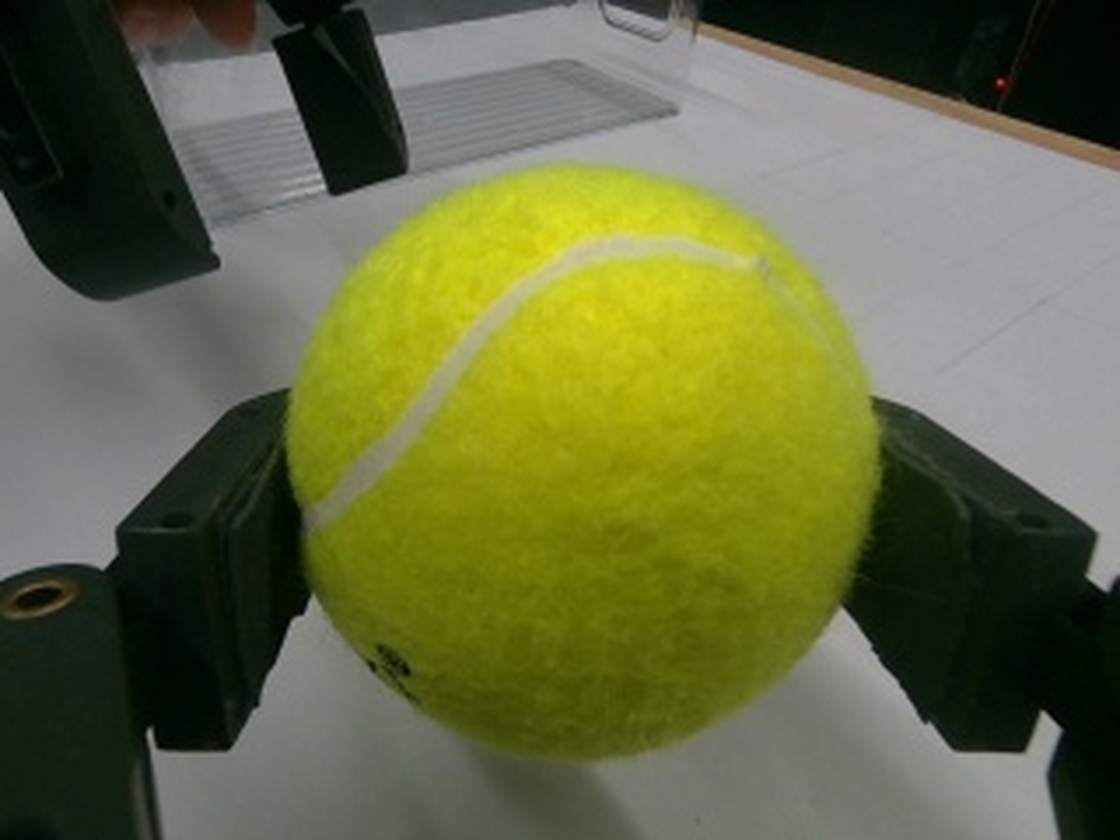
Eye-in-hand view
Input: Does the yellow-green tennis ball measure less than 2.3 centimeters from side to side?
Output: no
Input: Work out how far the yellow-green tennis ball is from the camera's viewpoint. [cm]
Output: 5.1 centimeters
